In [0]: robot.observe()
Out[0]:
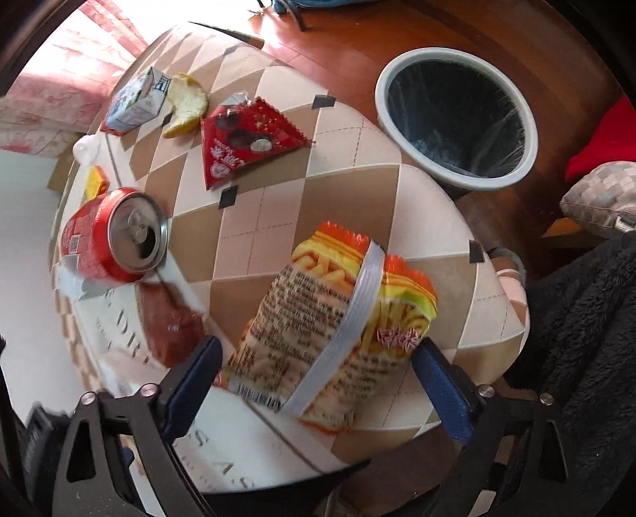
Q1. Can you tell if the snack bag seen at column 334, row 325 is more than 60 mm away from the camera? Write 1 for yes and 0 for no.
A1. 1

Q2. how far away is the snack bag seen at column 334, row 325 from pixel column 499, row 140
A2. 444 mm.

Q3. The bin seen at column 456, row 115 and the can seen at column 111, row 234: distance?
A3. 553 mm.

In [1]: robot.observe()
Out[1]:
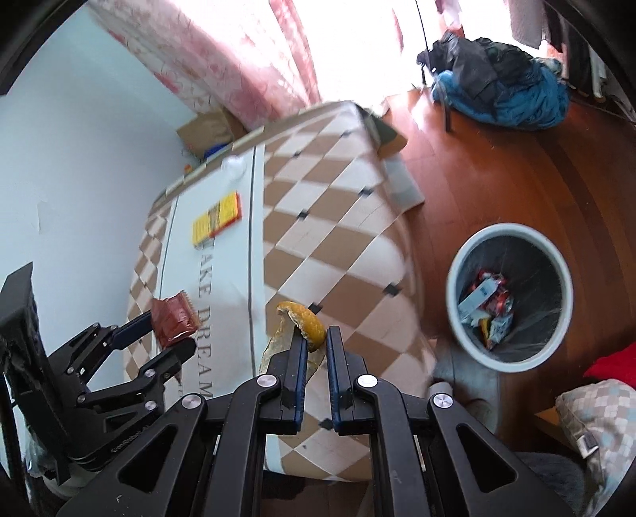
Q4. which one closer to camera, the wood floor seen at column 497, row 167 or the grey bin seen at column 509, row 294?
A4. The grey bin.

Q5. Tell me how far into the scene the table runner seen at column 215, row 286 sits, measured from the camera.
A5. 326 mm.

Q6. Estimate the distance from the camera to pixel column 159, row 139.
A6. 879 mm.

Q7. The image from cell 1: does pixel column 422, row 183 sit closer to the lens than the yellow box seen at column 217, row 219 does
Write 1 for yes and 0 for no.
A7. 0

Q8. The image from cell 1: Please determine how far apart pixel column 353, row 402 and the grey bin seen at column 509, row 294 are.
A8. 551 mm.

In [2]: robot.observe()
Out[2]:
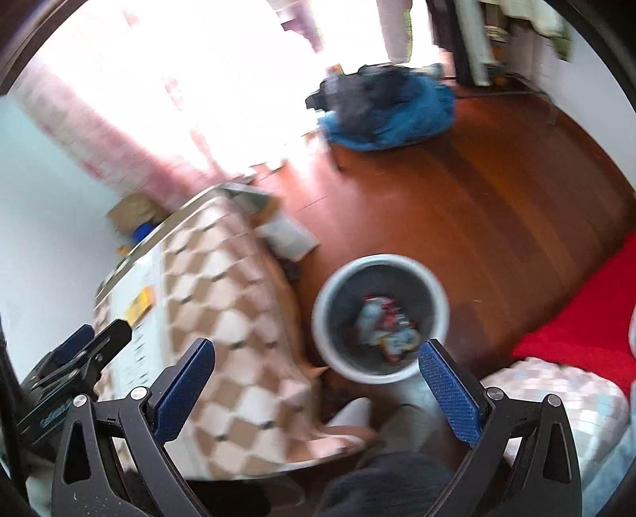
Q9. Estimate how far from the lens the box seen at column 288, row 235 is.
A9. 764 mm.

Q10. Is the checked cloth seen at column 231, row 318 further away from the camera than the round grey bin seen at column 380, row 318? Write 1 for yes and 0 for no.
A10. 0

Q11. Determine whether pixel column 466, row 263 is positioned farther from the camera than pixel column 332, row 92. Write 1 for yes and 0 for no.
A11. 0

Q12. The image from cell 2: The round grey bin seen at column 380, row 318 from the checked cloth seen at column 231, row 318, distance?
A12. 376 mm.

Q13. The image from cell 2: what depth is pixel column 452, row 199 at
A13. 761 mm.

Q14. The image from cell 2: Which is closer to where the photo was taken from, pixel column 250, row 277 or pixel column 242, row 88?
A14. Pixel column 250, row 277.

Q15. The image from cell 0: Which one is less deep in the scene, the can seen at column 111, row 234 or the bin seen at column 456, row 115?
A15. The can.

